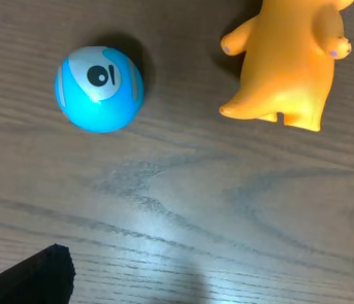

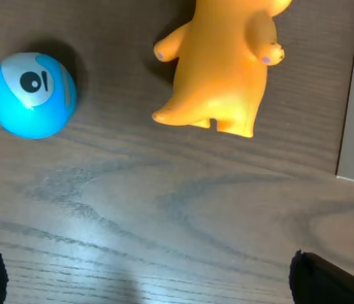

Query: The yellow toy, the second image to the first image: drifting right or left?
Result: Right
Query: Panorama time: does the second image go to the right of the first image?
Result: Yes
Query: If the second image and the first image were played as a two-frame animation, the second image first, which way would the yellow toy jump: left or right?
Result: Right
